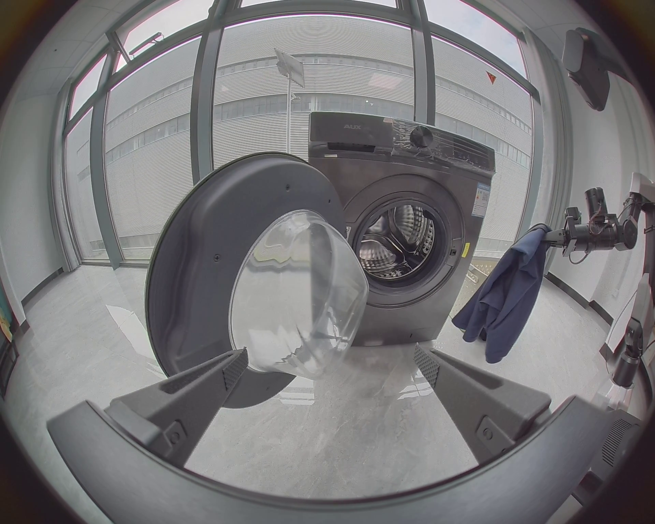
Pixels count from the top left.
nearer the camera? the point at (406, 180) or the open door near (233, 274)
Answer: the open door near (233, 274)
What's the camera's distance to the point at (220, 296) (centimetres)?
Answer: ~17 cm
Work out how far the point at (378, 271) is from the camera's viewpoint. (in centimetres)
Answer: ~71 cm
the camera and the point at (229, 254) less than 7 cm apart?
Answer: no
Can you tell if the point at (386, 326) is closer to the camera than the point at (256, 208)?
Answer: no
